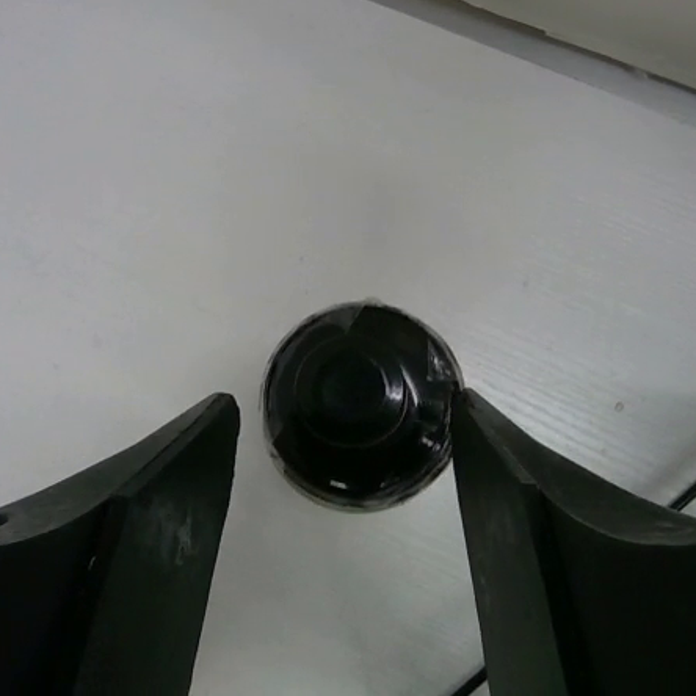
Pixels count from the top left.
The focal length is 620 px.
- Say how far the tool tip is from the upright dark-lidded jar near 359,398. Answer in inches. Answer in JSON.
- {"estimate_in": 0.2}
